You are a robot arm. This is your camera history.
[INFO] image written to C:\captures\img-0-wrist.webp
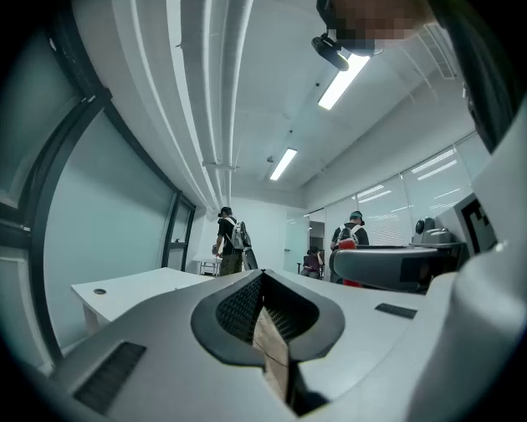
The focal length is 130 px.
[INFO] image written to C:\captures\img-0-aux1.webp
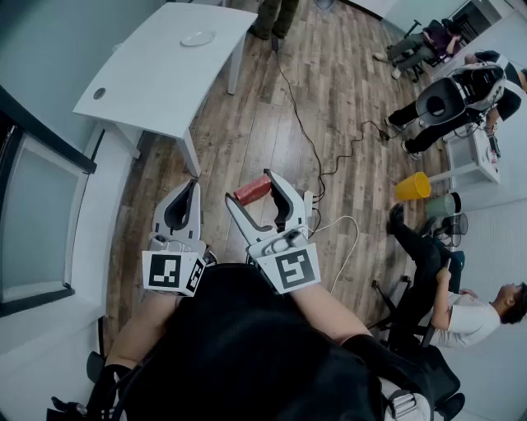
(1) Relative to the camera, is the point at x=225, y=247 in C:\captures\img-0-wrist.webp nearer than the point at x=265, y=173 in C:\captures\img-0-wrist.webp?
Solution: yes
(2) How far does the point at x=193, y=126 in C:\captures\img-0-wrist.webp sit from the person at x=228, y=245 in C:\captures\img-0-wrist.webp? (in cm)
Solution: about 160 cm
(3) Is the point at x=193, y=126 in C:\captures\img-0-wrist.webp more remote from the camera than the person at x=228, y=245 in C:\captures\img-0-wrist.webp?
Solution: no
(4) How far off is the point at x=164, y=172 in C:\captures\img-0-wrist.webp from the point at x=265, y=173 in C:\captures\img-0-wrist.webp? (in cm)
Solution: about 315 cm
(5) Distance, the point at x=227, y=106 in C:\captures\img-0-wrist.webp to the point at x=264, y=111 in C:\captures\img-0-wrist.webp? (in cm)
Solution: about 161 cm
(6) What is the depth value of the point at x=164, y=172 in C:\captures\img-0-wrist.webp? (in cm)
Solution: about 128 cm
